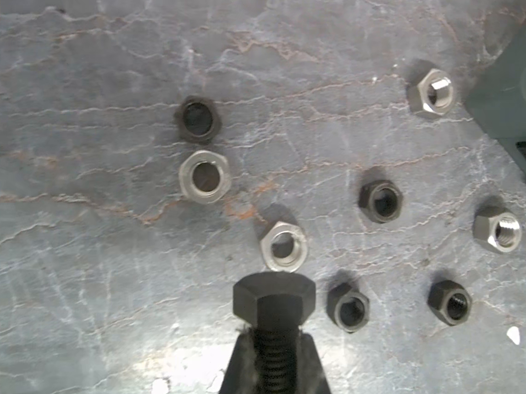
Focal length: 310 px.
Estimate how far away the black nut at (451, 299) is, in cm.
17.1
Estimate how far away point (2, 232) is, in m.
0.14
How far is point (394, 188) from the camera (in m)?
0.17
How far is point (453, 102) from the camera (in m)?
0.17
